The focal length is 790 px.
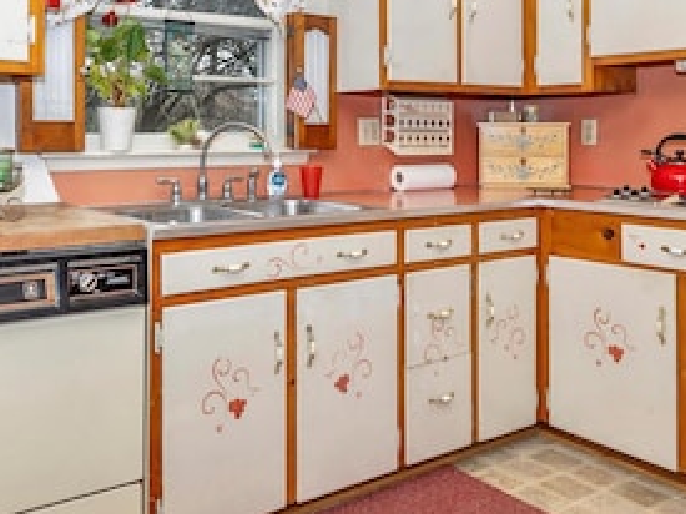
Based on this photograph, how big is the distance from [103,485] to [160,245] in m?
0.64

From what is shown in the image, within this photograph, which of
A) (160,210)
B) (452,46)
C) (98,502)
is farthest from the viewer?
(452,46)

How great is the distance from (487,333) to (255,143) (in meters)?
1.12

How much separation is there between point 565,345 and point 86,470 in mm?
1863

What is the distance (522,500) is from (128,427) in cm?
136

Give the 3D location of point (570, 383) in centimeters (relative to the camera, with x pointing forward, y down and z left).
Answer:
(316, 45, -83)

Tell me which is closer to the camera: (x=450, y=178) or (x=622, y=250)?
(x=622, y=250)

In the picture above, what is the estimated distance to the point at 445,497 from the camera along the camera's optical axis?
109 inches

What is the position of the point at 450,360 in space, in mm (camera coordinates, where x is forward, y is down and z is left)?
(2922, 351, -365)

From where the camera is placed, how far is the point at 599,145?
367cm

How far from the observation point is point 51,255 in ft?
6.28

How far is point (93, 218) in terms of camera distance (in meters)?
2.16

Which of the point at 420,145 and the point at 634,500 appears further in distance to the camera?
the point at 420,145

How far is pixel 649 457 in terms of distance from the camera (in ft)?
9.64

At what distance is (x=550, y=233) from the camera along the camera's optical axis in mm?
3150

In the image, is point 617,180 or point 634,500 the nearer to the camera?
point 634,500

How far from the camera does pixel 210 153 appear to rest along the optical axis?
2.91 m

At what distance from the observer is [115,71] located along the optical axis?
2.56m

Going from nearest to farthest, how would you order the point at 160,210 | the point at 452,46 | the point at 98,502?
the point at 98,502, the point at 160,210, the point at 452,46

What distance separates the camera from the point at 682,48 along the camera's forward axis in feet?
9.75

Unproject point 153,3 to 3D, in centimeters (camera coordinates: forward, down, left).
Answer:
(274, -93, 69)

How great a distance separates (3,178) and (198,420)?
86 centimetres

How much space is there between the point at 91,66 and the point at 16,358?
111 cm
